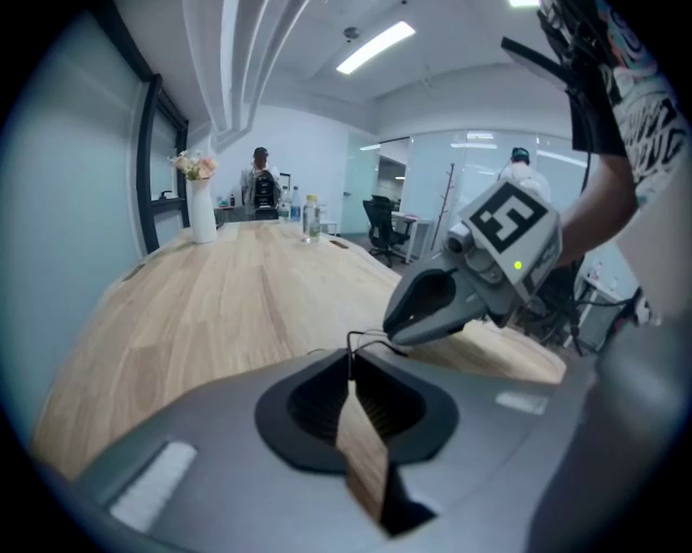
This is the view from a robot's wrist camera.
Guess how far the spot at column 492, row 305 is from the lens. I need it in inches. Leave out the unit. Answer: 4.4
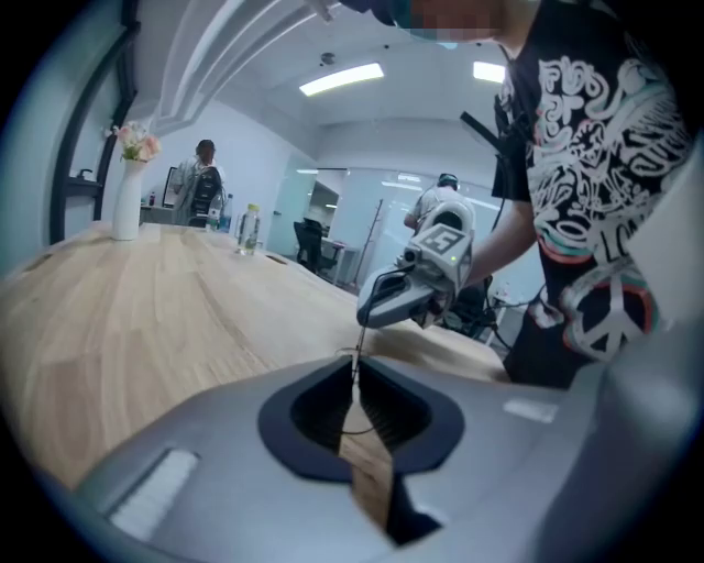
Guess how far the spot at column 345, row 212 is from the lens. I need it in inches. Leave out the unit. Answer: 136.0
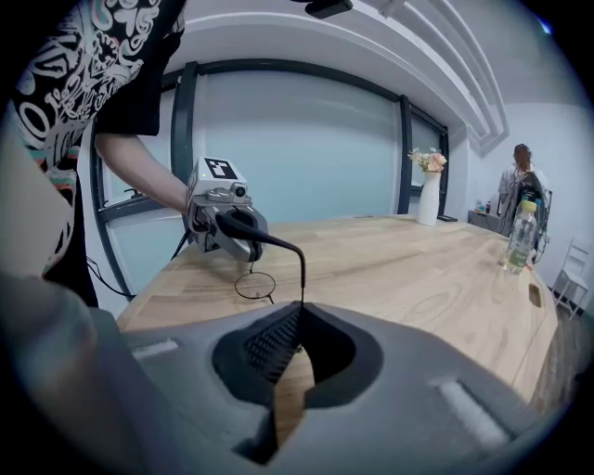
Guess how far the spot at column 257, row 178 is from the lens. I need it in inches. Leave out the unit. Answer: 34.4
